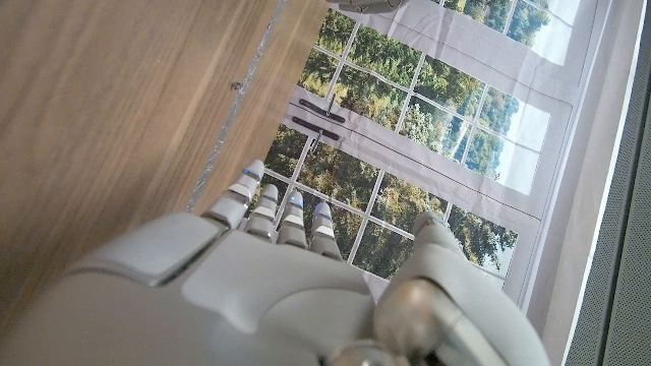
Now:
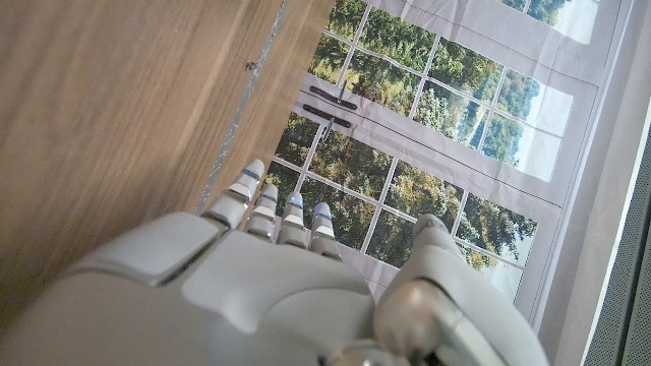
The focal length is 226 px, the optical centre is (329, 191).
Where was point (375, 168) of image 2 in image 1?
[362, 180]
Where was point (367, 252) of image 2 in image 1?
[354, 263]
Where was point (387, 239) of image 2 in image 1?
[373, 250]
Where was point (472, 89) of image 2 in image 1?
[456, 105]
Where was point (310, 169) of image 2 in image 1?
[298, 180]
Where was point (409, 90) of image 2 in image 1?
[395, 105]
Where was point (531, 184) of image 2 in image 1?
[512, 197]
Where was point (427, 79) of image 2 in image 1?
[413, 95]
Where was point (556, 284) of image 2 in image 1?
[536, 293]
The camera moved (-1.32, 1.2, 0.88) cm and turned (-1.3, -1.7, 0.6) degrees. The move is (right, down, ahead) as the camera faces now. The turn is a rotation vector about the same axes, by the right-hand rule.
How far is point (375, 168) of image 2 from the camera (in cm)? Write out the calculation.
Match in image 1: (362, 180)
Lens distortion: small
With the camera's turn undone = (362, 180) rotated by (1.3, 1.7, -0.6) degrees = (369, 174)
Disparity in x = 369 - 375 = -6 px, too small to triangulate
Estimated depth ≈ 55.4 cm
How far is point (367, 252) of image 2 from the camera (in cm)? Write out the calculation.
Match in image 1: (354, 263)
Lens distortion: small
With the camera's turn undone = (354, 263) rotated by (1.3, 1.7, -0.6) degrees = (361, 257)
Disparity in x = 361 - 367 = -6 px, too small to triangulate
Estimated depth ≈ 54.2 cm
